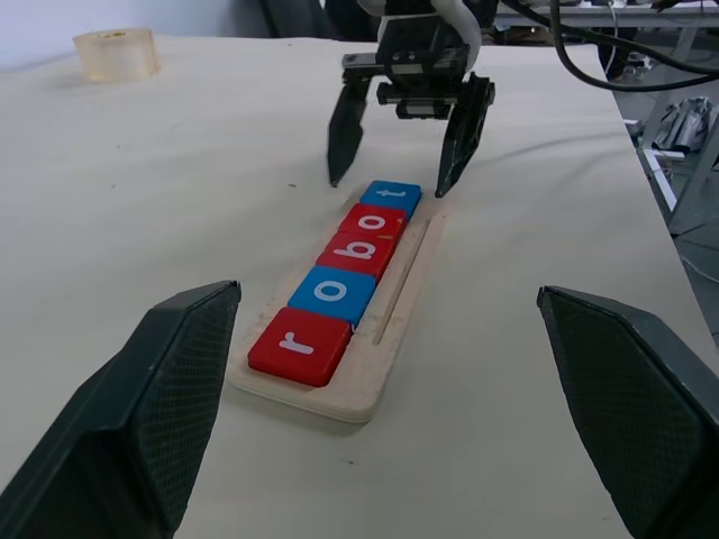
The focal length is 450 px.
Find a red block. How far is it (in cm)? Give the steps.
Location: (300, 347)
Edges: (262, 334), (341, 357)
Apparent span = sqrt((341 - 262)**2 + (357 - 334)**2) = 82 px
Real span ~ 3.4 cm
Distance = focal length * real span / apparent span = 450 * 3.4 / 82 = 18.7 cm
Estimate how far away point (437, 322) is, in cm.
21.0
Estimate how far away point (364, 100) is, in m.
0.30
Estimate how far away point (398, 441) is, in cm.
16.1
